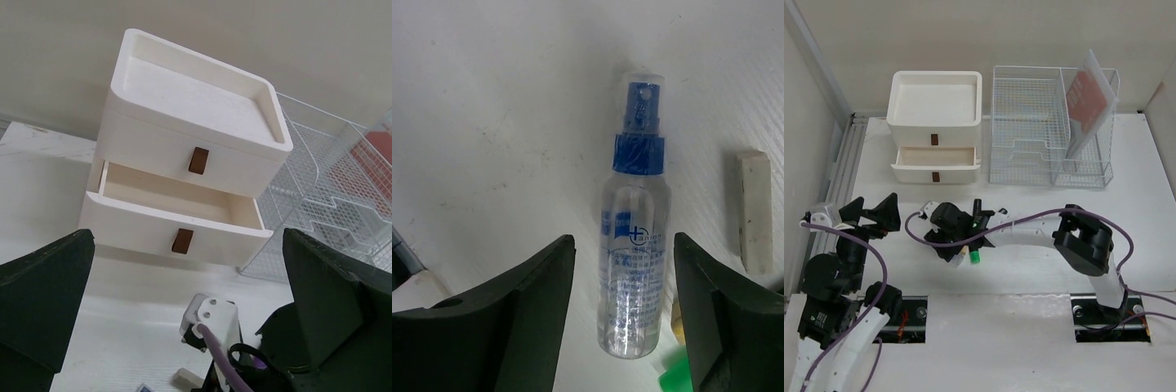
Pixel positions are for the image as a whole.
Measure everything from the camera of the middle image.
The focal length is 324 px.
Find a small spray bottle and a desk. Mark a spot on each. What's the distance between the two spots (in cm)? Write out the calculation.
Small spray bottle: at (635, 269), depth ~ 14.5 cm
Desk: at (495, 98), depth ~ 16.3 cm
Difference in the image plane ~ 10.9 cm
Depth difference = 16.3 - 14.5 = 1.8 cm
Distance = sqrt(difference in the image plane**2 + depth difference**2) = sqrt(10.9**2 + 1.8**2) = 11.0 cm
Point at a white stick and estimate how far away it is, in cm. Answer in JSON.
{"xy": [755, 211], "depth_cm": 13.9}
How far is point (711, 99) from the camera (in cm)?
14.7
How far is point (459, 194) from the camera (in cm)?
18.1
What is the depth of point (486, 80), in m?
0.161
